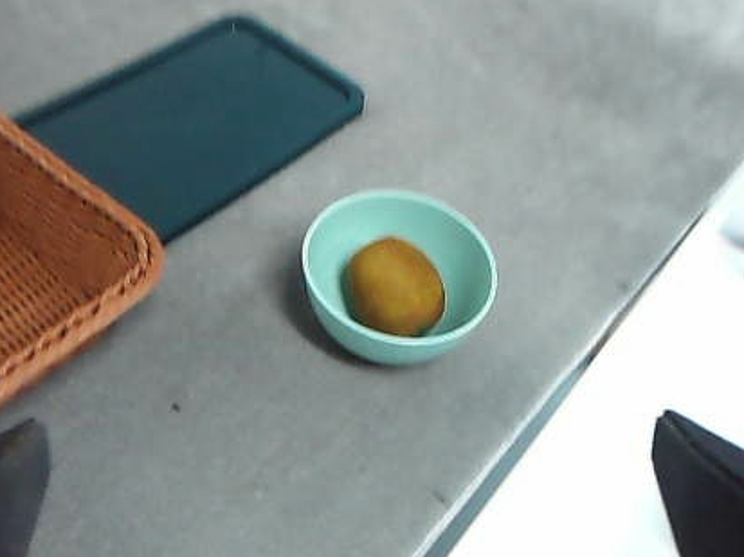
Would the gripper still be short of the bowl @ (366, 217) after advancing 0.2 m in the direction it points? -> yes
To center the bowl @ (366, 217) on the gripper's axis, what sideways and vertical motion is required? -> 0.007 m right / 0.104 m down
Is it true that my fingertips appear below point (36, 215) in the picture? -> yes
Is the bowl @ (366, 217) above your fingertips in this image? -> yes
